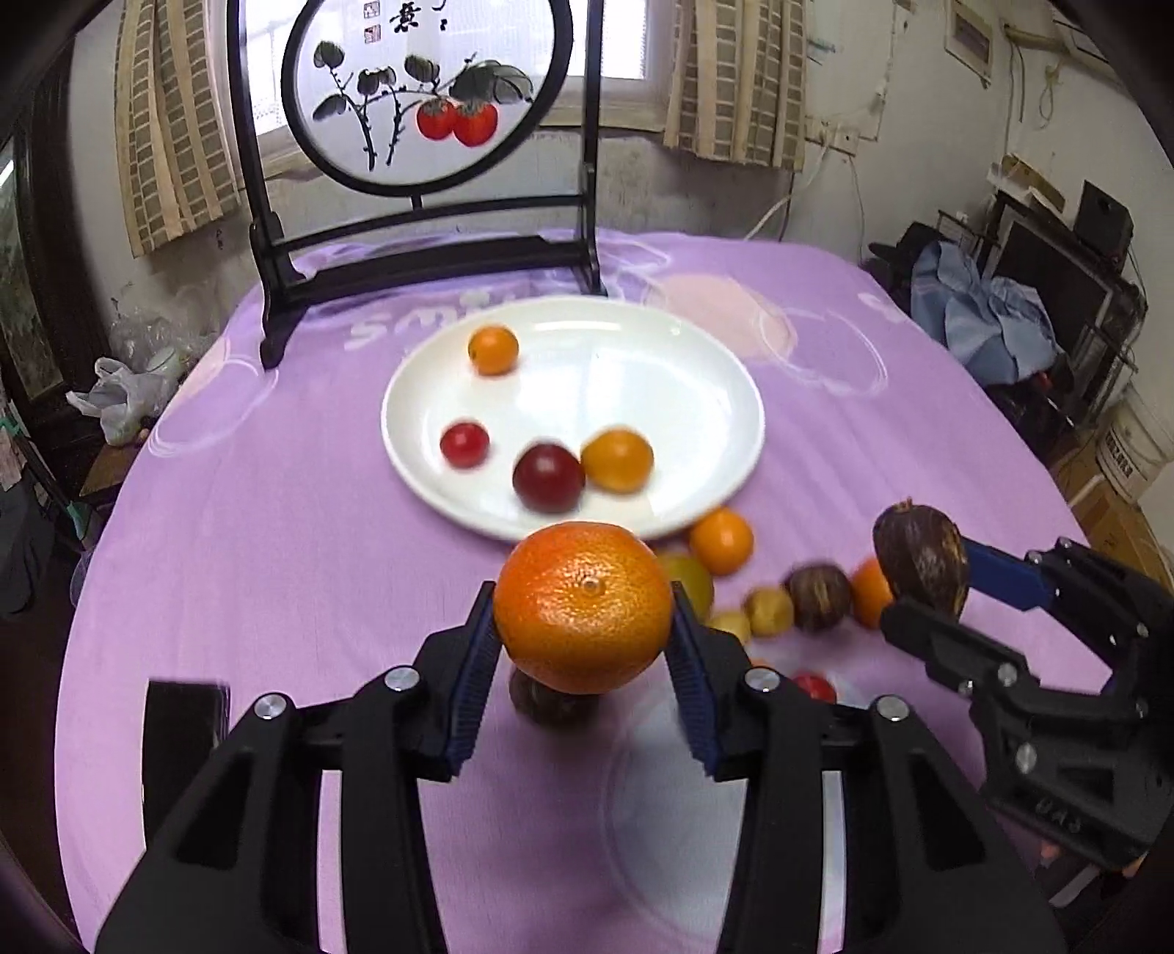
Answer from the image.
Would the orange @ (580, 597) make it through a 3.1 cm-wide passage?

No

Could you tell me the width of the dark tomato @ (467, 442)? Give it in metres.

About 0.030 m

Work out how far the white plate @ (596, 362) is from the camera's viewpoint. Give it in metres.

About 0.355 m

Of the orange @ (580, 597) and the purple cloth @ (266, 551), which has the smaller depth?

The orange

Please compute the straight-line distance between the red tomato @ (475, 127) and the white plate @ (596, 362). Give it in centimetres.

About 24.4 cm

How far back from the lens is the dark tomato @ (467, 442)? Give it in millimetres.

About 262 mm

